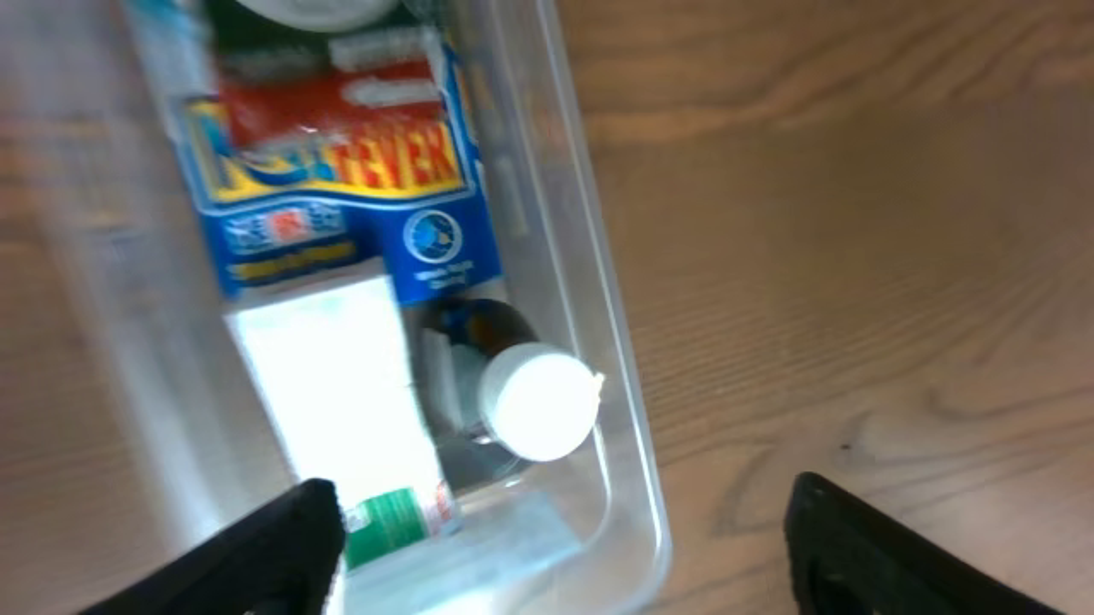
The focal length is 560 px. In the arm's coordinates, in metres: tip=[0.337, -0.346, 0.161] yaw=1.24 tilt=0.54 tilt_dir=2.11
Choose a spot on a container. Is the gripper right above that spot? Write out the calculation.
Container: at (559, 549)
Where the gripper would land: (431, 383)
Gap right in the picture ≈ 0.045 m
Gap up in the picture ≈ -0.062 m
Picture right, in the arm's axes = (cos(yaw), sin(yaw)) = (cos(1.24), sin(1.24)) = (0.325, 0.946)
Picture up, in the arm's axes = (-sin(yaw), cos(yaw)) = (-0.946, 0.325)
Move = gap right · picture right + gap up · picture up = 0.045 · (0.325, 0.946) + (-0.062) · (-0.946, 0.325) = (0.073, 0.022) m
Target = tip + move = (0.337, -0.346) + (0.073, 0.022) = (0.410, -0.324) m
Distance to move = √(0.073² + 0.022²) = 0.076 m
Lined up (within 0.02 m)? 0.076 ≥ 0.02, so no
